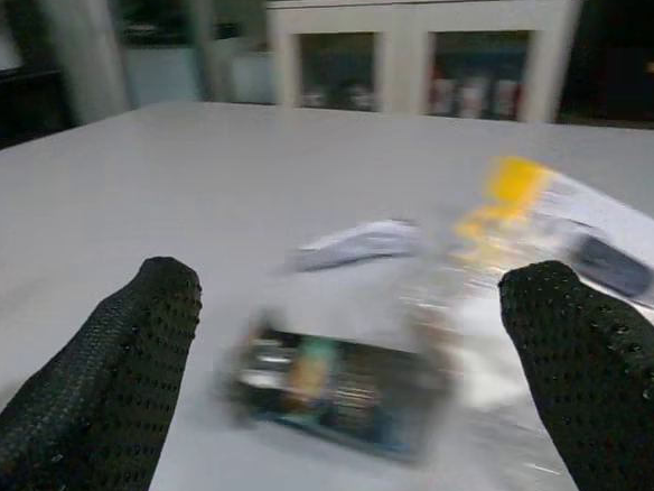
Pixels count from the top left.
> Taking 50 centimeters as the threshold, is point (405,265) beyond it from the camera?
No
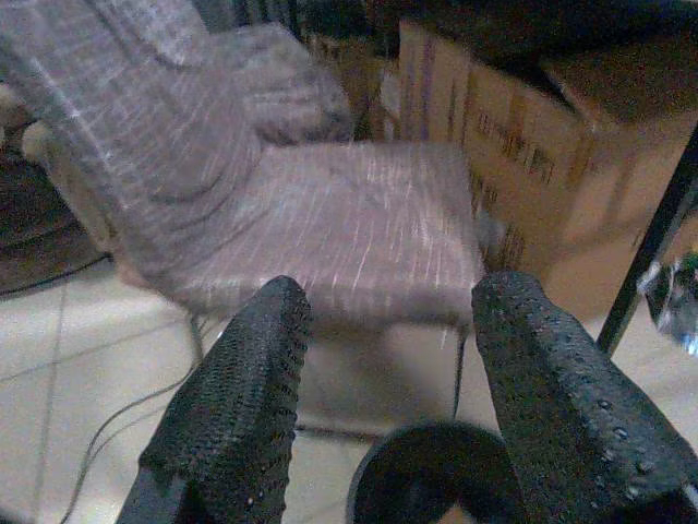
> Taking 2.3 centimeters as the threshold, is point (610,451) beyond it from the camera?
Yes
